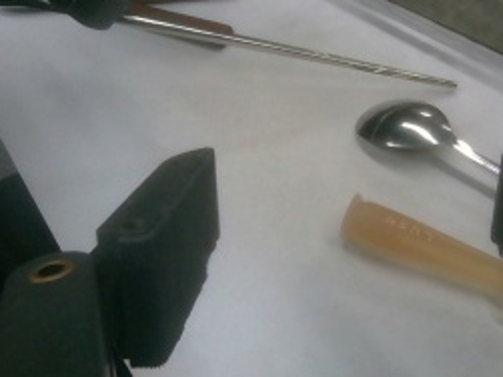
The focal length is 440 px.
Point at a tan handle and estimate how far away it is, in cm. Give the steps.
Location: (379, 231)
Edges: (436, 273), (451, 238)
Size in pixels = √((451 - 436)² + (273 - 238)²) = 38 px
Physical size ≈ 1.5 cm
Distance from the camera = focal length · physical size / size in pixels = 440 · 1.5 / 38 = 17.4 cm
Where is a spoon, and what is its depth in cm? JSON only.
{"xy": [403, 125], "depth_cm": 22.1}
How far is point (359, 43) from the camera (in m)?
0.276
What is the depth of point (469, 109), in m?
0.233
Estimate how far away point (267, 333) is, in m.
0.172
